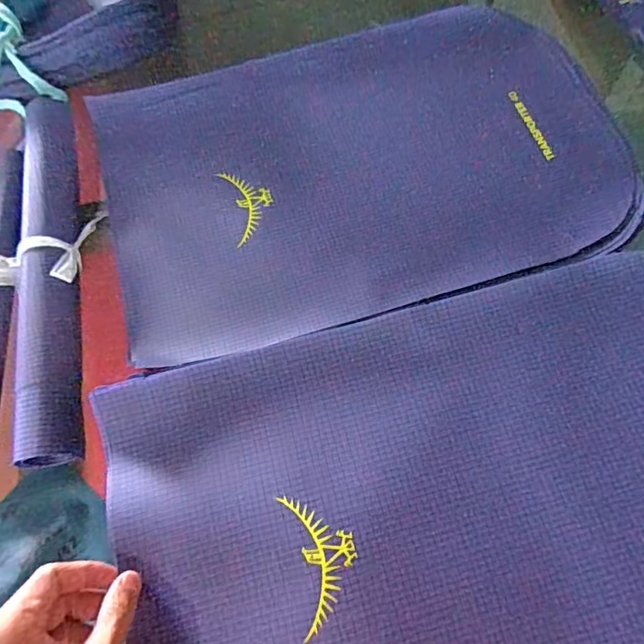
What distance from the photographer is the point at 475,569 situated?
1.340 feet

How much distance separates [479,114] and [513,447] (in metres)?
0.360

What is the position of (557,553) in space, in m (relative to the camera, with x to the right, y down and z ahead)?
(0.192, 0.189, 0.398)

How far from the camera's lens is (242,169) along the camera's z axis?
545 mm

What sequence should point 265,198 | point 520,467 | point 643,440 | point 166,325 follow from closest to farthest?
point 643,440, point 520,467, point 166,325, point 265,198

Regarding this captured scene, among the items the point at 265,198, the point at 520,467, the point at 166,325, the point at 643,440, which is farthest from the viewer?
the point at 265,198

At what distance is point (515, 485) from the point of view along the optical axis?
423 mm

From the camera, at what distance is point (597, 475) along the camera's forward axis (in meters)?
0.400

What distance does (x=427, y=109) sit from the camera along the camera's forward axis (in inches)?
22.23

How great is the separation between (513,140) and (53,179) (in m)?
0.484

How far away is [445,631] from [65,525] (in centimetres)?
32.3

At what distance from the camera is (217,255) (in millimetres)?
509

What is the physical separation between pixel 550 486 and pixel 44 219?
535 mm

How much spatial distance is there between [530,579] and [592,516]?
7.1 cm

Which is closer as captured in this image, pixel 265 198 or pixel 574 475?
pixel 574 475

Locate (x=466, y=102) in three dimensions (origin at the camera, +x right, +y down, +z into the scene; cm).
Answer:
(16.0, -24.0, 56.6)

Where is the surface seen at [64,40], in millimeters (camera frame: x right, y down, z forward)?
(-290, -317, 605)

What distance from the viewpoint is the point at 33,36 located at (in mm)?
606

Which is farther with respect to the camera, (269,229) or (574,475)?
(269,229)

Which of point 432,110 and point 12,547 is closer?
point 12,547

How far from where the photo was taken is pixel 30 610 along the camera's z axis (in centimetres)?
29.5

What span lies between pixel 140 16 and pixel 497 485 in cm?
66.6

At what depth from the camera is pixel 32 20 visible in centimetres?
61.5
